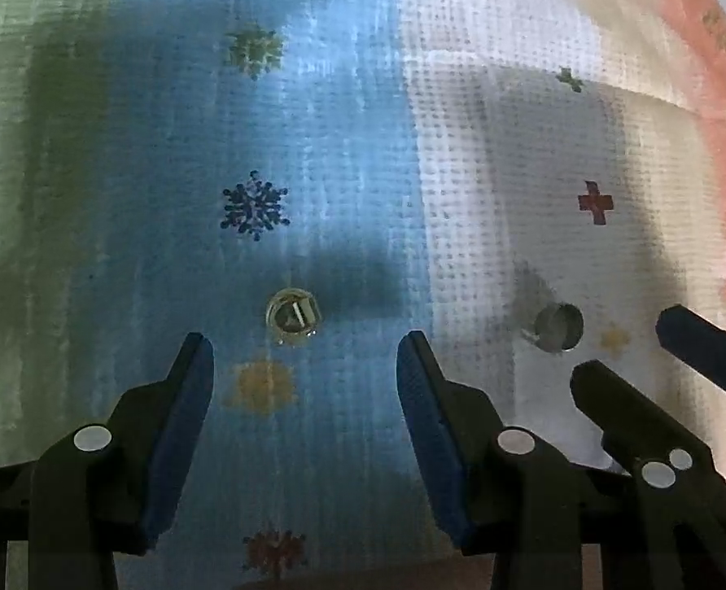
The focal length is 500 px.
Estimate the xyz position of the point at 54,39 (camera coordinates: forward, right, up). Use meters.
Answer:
(0.143, -0.115, 0.093)

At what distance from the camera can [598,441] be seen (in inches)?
7.48

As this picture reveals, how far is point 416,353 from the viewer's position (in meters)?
0.114

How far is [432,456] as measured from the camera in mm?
94

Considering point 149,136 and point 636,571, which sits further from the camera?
point 149,136

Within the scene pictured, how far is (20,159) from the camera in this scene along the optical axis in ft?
0.445

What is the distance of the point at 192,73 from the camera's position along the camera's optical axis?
0.158 m

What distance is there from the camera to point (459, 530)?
0.246ft

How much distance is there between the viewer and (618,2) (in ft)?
0.747

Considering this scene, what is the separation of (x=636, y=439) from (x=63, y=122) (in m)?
0.204

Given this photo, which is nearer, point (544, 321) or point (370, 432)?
point (370, 432)

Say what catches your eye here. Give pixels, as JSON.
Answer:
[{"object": "gold ring", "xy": [293, 316]}]

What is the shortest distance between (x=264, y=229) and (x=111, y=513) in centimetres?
11.2

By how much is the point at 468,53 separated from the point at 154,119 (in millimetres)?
130

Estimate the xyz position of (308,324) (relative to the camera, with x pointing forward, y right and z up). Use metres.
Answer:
(0.162, -0.018, -0.010)

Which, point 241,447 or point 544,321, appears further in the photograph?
point 544,321

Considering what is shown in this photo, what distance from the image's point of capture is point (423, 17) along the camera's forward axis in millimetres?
185

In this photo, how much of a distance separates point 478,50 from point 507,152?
0.047 meters
